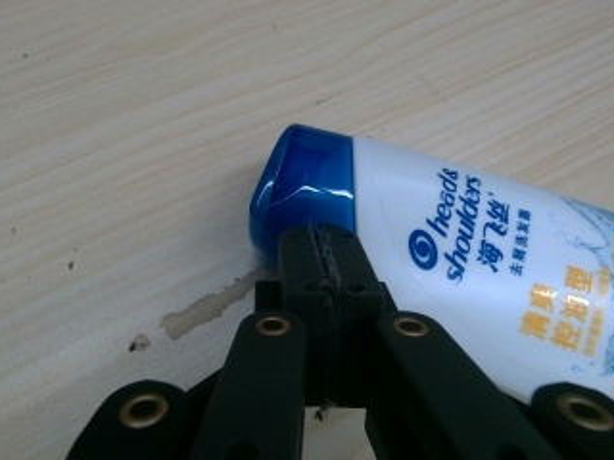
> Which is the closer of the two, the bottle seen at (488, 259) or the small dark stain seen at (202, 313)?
the bottle
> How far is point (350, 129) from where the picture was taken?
17.2 centimeters
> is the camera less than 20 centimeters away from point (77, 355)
yes
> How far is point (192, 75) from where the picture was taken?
18.1 centimeters
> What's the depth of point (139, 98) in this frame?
17.3 centimeters
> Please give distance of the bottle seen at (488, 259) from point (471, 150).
8.8 centimeters
